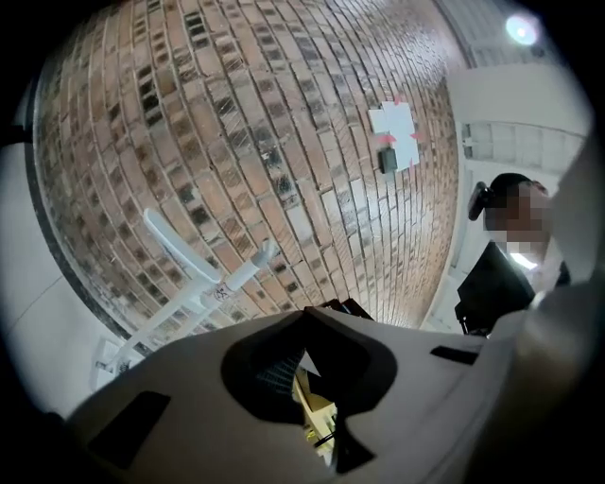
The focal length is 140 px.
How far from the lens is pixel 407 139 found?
475mm

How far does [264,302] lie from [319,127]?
61.3cm

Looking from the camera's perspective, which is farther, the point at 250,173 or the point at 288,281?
the point at 288,281

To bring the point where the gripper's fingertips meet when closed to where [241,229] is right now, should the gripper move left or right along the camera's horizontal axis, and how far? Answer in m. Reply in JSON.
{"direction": "left", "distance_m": 0.180}

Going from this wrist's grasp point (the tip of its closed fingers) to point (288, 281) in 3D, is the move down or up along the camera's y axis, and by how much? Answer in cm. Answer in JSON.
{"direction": "down", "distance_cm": 10.1}

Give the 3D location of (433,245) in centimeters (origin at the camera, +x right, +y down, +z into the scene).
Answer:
(102.6, 5.5, 90.1)

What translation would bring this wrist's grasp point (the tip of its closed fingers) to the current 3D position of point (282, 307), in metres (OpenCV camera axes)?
(-0.093, 0.223, 0.423)

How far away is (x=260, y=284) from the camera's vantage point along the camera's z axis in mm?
461

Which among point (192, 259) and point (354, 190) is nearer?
point (192, 259)

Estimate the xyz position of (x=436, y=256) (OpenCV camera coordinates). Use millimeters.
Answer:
(1201, 166, 1016)

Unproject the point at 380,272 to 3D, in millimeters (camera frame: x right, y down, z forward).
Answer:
(409, 183, 697)

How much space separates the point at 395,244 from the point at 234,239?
72.7cm

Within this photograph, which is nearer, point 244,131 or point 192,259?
point 192,259

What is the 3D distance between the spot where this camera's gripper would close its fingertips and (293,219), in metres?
0.34

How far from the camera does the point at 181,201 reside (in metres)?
0.29

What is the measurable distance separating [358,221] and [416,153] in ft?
1.57

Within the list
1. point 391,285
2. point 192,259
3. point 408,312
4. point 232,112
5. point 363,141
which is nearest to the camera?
point 192,259

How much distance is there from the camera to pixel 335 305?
0.61m

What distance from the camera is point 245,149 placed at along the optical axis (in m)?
0.31

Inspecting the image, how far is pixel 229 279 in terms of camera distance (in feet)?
0.59

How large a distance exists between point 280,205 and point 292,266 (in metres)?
0.21

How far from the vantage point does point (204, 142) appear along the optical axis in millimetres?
268

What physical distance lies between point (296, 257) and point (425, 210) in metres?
0.82

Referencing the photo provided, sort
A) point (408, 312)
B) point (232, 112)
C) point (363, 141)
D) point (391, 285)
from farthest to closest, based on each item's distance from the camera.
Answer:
point (408, 312)
point (391, 285)
point (363, 141)
point (232, 112)

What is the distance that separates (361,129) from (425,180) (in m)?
0.52

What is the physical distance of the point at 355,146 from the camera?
0.41 meters

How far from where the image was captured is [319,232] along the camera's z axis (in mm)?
474
